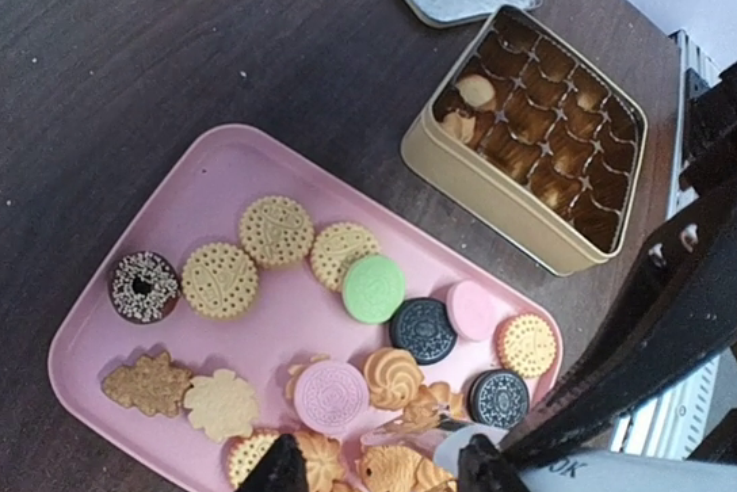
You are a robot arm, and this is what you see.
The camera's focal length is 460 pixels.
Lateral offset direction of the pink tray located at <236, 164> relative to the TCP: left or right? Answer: Left
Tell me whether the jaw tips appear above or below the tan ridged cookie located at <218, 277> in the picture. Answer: Below
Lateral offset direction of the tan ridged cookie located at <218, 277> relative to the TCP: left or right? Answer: Left
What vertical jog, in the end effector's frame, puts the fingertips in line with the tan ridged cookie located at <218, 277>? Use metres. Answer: 0.053 metres down
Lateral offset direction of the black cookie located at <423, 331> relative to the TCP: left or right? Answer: Right
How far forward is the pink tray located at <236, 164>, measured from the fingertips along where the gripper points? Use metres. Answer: 0.226 metres
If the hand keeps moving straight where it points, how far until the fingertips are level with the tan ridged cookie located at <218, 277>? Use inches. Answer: 6.4 inches
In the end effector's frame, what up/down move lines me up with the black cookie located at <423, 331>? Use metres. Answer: 0.097 metres down
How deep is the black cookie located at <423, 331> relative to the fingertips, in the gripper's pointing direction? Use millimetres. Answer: 170 millimetres
